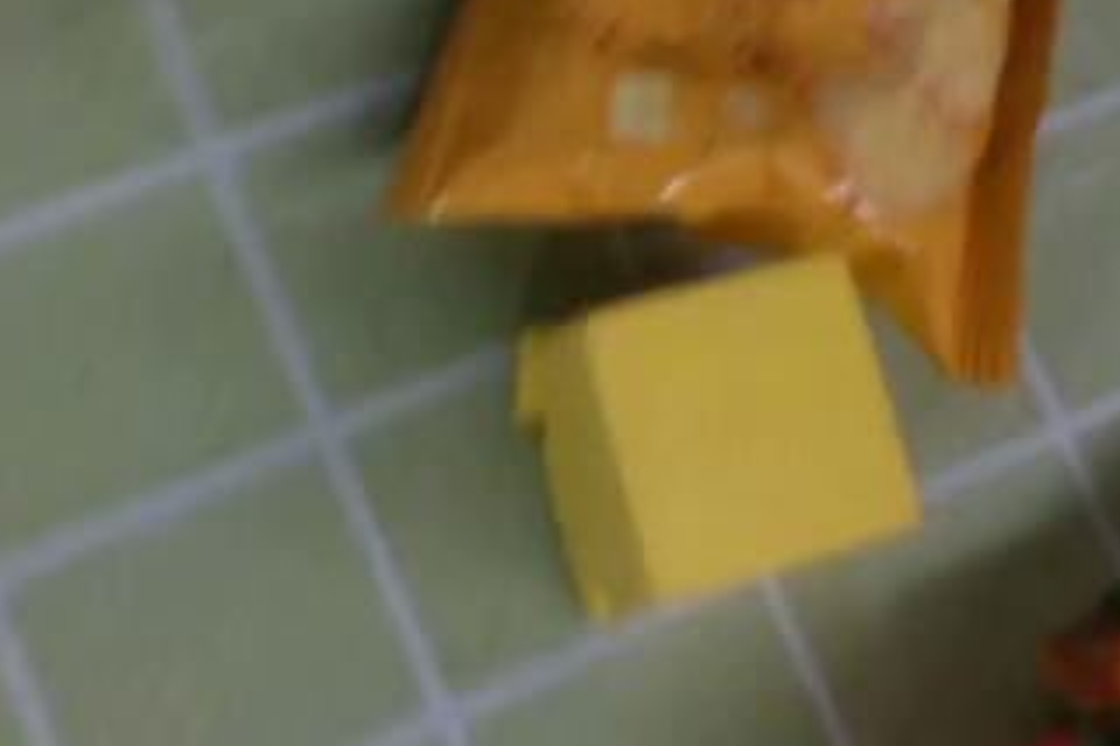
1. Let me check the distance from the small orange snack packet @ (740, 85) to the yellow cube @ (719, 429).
48 mm.
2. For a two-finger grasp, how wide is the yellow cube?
44 mm.
